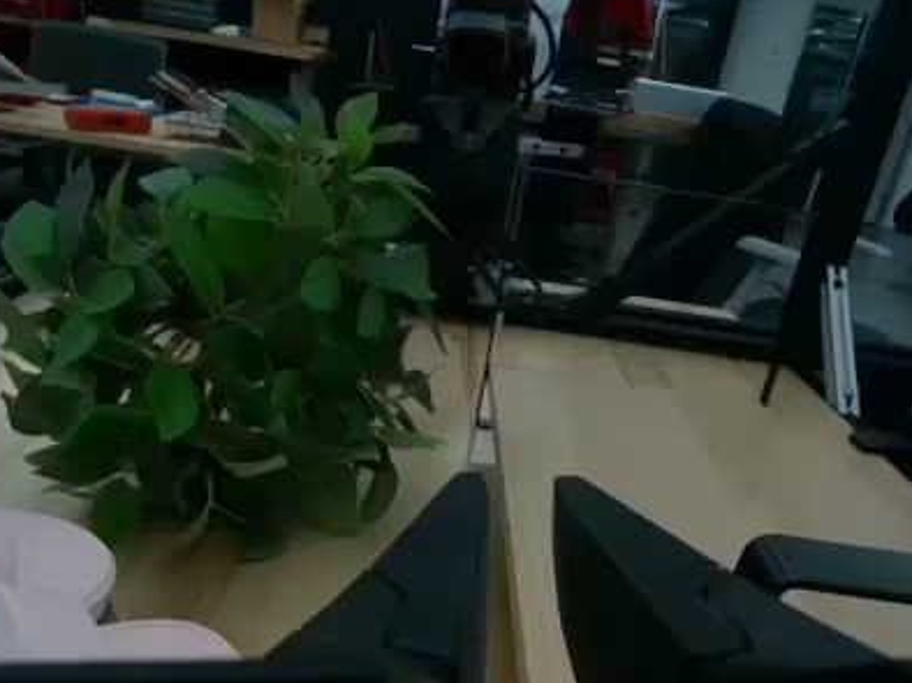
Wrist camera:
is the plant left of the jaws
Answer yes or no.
yes
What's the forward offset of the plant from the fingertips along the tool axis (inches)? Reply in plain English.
The fingertips would come level with the plant after a forward move of 8.4 inches.
